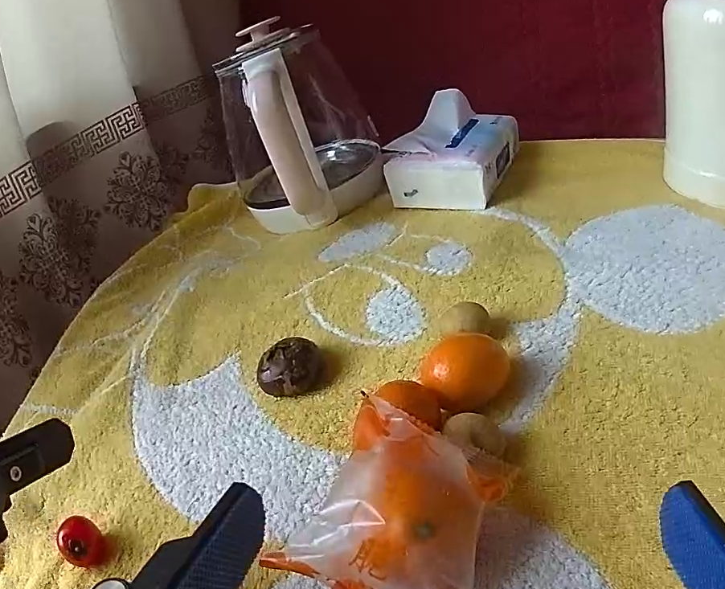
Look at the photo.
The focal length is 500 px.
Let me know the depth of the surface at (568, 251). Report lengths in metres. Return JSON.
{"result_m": 0.322}

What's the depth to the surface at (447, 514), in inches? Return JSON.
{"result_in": 6.0}

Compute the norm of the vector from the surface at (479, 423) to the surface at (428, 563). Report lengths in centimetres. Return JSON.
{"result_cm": 7.3}

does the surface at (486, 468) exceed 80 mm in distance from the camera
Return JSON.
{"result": true}

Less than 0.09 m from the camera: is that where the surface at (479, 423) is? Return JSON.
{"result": false}

